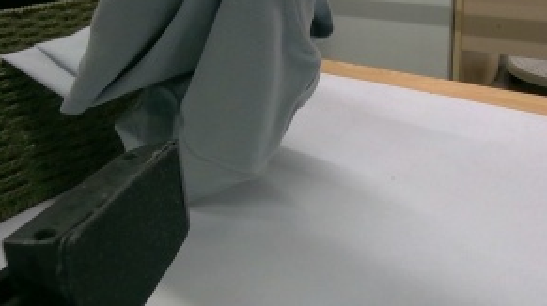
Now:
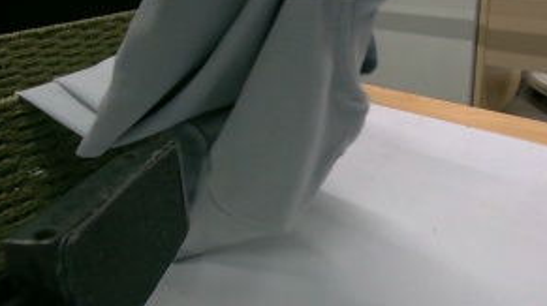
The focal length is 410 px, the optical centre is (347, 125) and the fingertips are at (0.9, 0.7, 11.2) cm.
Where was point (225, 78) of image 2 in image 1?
[189, 35]
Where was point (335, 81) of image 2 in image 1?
[286, 35]
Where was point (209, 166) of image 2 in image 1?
[181, 120]
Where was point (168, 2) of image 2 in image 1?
out of view
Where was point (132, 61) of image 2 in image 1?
[106, 21]
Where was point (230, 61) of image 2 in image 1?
[192, 19]
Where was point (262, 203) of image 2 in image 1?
[228, 144]
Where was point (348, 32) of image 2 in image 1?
out of view
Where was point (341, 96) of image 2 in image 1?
[293, 49]
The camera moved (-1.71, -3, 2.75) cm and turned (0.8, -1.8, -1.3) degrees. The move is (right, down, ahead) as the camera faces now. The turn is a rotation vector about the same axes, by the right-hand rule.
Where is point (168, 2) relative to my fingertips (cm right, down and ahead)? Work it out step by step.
Same point in image 1: out of view, so can't triangulate
Depth by eye ≈ 19.1 cm
Right of the camera = (x - centre x) · depth / focal length = (168 - 347) · 19.1 / 410 = -8.3 cm
Down from the camera = (y - centre y) · depth / focal length = (2 - 125) · 19.1 / 410 = -5.7 cm
From the fingertips = (right, down, depth) - fingertips = (-8.3, -5.7, 19.1) - (0.9, 0.7, 11.2) = (-9.2, -6.4, 7.9) cm
Between the fingers? no
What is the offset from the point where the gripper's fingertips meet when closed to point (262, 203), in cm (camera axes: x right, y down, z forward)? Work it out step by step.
Same point in image 1: (228, 144)
Lens distortion: small
With the camera's turn undone = (228, 144) rotated by (-0.8, 1.8, 1.3) degrees = (241, 147)
Disparity in y = 147 - 203 = -56 px
Pixels from centre = 147 - 125 = 22 px
Depth = (focal length · move down - pixels from centre · move ahead) / disparity = (410 · (-3) - 22 · 2.75) / (-56) = (-1230 - 60.5) / (-56) = -1290.5 / (-56) = 23.0 cm
Right of the camera = (x - centre x) · depth / focal length = (262 - 347) · 23.0 / 410 = -4.8 cm
Down from the camera = (y - centre y) · depth / focal length = (203 - 125) · 23.0 / 410 = 4.4 cm
From the fingertips = (right, down, depth) - fingertips = (-4.8, 4.4, 23.0) - (0.9, 0.7, 11.2) = (-5.7, 3.7, 11.8) cm
Between the fingers? no
